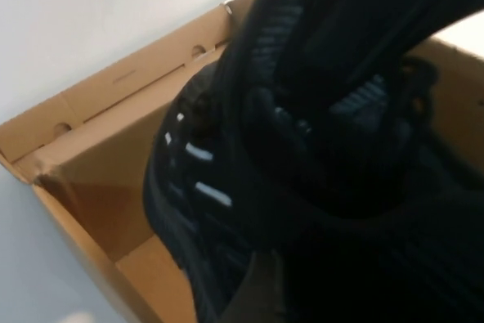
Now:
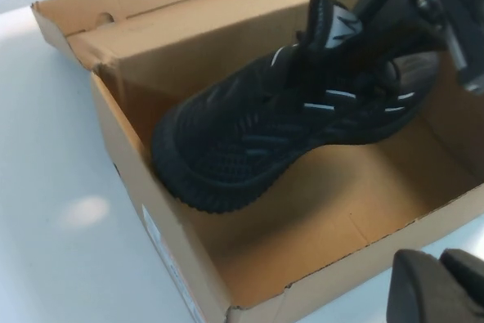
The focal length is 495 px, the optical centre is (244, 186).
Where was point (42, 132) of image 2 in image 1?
[15, 258]
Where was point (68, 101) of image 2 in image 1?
[37, 220]
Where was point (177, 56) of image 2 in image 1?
[123, 146]
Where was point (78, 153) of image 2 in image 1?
[53, 271]
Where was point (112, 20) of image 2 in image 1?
[70, 128]
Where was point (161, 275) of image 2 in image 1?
out of view
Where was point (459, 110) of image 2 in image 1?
[437, 124]
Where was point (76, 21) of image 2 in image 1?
[33, 139]
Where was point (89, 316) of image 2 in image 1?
out of view
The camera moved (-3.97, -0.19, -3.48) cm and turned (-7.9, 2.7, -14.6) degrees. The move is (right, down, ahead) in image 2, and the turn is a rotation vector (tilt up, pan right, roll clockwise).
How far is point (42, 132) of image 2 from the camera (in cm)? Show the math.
Same point in image 1: (15, 258)
Lens distortion: small
Without the rotation = (15, 258) rotated by (7.9, -2.7, 14.6) degrees = (-16, 127)
Parallax in x = -16 - 42 = -58 px
Pixels from centre = -16 - 244 = -260 px
Depth = (focal length * move right - pixels from centre * move ahead) / parallax = (495 * (-3.97) - (-260) * (-3.48)) / (-58) = (-1965.15 - 904.8) / (-58) = -2869.95 / (-58) = 49.5 cm
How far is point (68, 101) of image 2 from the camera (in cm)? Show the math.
Same point in image 1: (37, 220)
Lens distortion: small
Without the rotation = (37, 220) rotated by (7.9, -2.7, 14.6) degrees = (14, 94)
Parallax in x = 14 - 68 = -54 px
Pixels from centre = 14 - 244 = -230 px
Depth = (focal length * move right - pixels from centre * move ahead) / parallax = (495 * (-3.97) - (-230) * (-3.48)) / (-54) = (-1965.15 - 800.4) / (-54) = -2765.55 / (-54) = 51.2 cm
